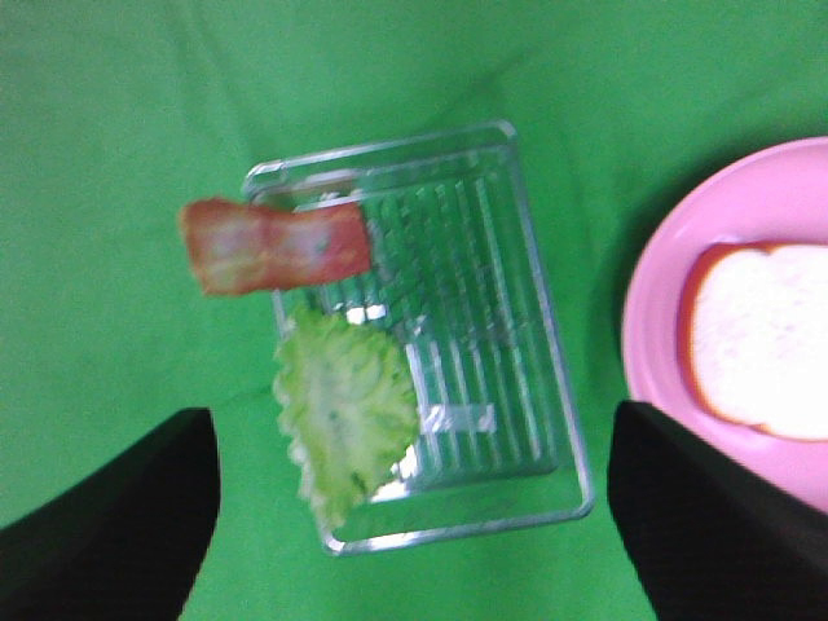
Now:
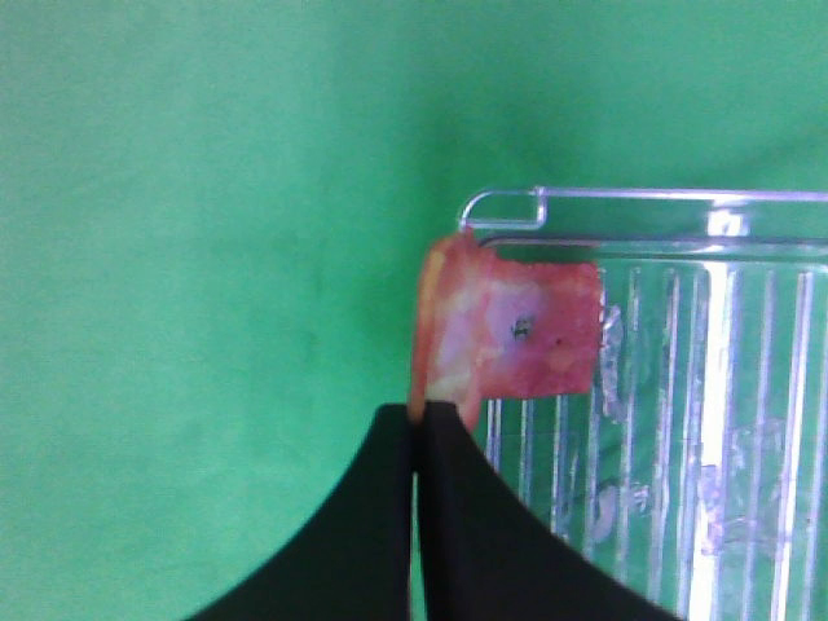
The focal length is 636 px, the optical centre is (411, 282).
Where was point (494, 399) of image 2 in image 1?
[316, 287]
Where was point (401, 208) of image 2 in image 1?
[243, 192]
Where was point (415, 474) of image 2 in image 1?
on the gripper
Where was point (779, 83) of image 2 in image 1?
[437, 74]
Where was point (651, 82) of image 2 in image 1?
[365, 90]
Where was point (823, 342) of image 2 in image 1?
[498, 214]
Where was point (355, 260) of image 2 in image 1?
hidden
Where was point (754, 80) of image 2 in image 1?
[422, 76]
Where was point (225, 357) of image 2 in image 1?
[164, 298]
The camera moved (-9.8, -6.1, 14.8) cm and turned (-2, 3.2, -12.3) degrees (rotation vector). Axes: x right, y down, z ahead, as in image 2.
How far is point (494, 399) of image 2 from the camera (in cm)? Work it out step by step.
Same point in image 1: (316, 287)
Lens distortion: small
With the camera's turn undone = (316, 287) rotated by (2, -3.2, 12.3) degrees = (283, 240)
Parallax in x = 283 - 494 = -211 px
Pixels from centre = 283 - 411 = -128 px
Depth = (focal length · move right - pixels from centre · move ahead) / parallax = (636 · (-9.8) - (-128) · 14.8) / (-211) = (-6232.8 - (-1894.4)) / (-211) = -4338.4 / (-211) = 20.6 cm
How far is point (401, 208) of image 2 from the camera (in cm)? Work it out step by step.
Same point in image 1: (243, 192)
Lens distortion: small
With the camera's turn undone = (243, 192) rotated by (2, -3.2, 12.3) degrees = (230, 129)
Parallax in x = 230 - 401 = -171 px
Pixels from centre = 230 - 411 = -181 px
Depth = (focal length · move right - pixels from centre · move ahead) / parallax = (636 · (-9.8) - (-181) · 14.8) / (-171) = (-6232.8 - (-2678.8)) / (-171) = -3554 / (-171) = 20.8 cm
